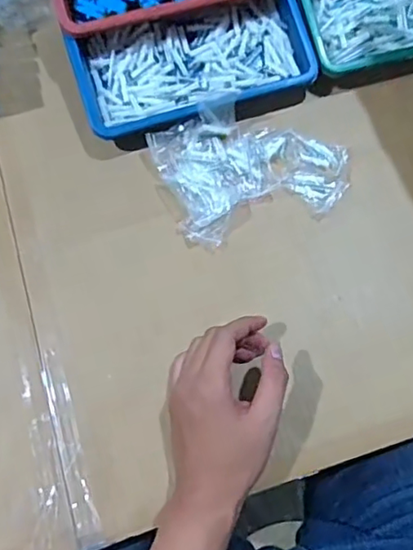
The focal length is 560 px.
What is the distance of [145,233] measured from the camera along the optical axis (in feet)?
1.798

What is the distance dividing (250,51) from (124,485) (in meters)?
0.435

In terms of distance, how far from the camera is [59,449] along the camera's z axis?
50.0 centimetres

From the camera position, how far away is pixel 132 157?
0.569m

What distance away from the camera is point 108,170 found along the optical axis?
56.7 cm

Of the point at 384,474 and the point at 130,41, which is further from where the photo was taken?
the point at 130,41

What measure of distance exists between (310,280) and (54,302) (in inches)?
9.51

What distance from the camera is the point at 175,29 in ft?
1.884

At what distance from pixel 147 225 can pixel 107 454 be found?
21.1 centimetres

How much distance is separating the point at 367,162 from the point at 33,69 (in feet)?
1.191

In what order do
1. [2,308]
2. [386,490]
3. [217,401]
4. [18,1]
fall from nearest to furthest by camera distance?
[217,401] < [386,490] < [2,308] < [18,1]

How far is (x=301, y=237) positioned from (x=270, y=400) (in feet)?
0.563

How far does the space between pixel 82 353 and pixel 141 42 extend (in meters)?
0.320

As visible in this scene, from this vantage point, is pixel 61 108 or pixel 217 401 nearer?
pixel 217 401

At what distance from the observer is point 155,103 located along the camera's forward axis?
1.856 ft

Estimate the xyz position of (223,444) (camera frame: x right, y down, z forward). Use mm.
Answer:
(13, 126, 428)

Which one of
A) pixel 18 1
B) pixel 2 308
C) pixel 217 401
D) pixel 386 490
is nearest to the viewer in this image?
pixel 217 401

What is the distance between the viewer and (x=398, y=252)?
1.755ft

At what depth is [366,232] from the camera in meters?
0.540

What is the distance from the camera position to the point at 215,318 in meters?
0.528

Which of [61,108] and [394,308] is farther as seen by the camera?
[61,108]

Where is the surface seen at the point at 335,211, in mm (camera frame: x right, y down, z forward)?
(126, -62, 541)

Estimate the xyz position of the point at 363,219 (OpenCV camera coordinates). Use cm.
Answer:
(15.3, -5.4, 54.2)
